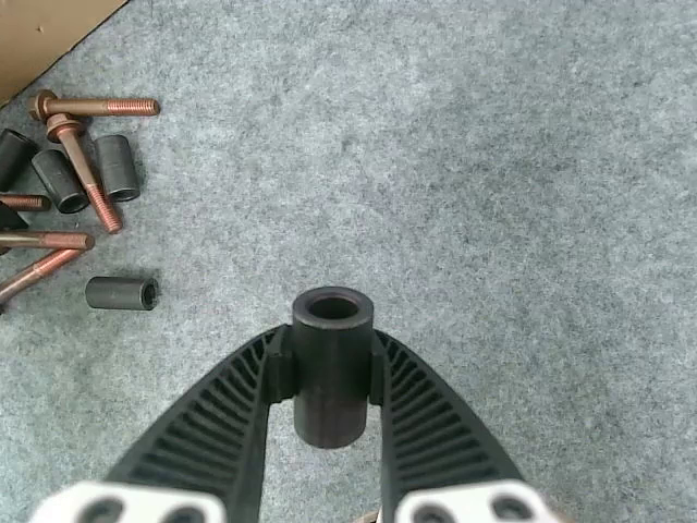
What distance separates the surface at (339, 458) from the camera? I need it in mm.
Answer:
248 mm
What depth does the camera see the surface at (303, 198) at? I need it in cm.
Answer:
26.7 cm
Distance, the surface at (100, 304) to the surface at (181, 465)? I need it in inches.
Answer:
8.4 in
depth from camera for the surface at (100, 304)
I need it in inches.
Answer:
10.4 in
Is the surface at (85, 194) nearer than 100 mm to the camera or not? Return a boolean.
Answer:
False
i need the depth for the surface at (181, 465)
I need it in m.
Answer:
0.083 m
